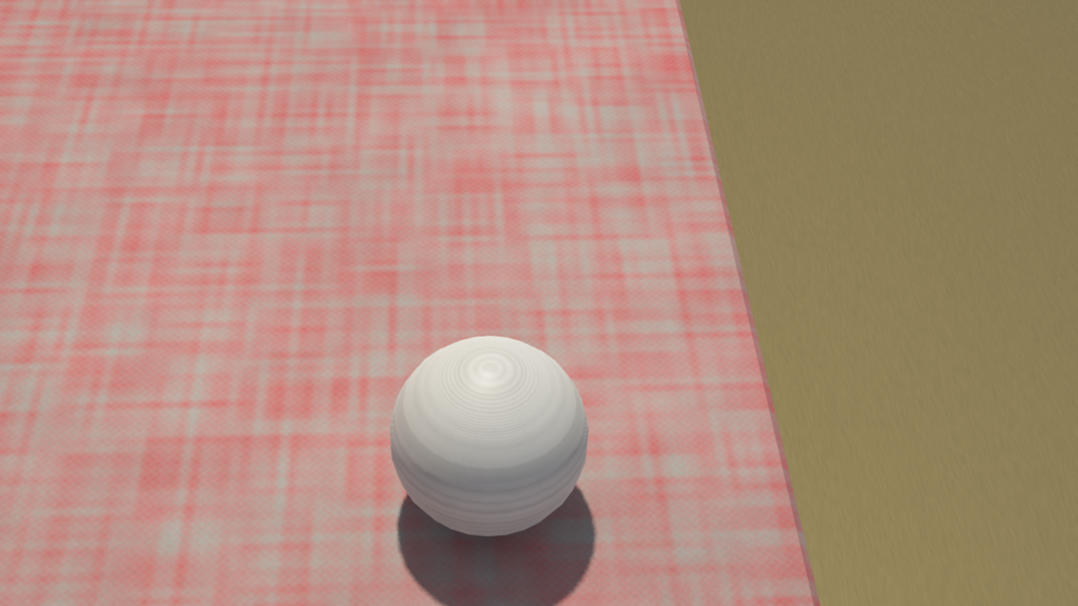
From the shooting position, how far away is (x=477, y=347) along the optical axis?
11.78 inches

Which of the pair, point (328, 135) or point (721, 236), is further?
point (328, 135)

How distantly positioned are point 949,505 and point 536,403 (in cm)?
89.2

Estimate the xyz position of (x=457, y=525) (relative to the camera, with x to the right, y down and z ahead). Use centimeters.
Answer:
(-1.7, 4.7, 29.9)

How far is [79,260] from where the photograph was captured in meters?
0.37

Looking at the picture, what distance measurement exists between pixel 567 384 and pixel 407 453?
3.7 centimetres

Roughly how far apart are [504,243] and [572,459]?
0.331ft

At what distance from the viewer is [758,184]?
4.536 ft

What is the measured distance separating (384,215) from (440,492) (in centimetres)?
11.9

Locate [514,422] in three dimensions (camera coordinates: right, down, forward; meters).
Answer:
(-0.005, 0.024, 0.288)

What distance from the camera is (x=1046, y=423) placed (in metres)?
1.18

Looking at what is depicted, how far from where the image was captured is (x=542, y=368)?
29.8 centimetres

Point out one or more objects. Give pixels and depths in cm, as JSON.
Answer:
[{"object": "ball", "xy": [488, 436], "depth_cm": 28.7}]

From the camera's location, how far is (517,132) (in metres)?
0.42

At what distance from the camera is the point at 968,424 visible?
3.847 ft

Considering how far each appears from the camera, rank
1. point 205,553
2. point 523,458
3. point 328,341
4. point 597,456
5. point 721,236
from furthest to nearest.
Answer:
point 721,236 > point 328,341 > point 597,456 > point 205,553 > point 523,458

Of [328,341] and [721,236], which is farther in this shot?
[721,236]

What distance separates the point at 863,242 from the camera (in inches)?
52.27
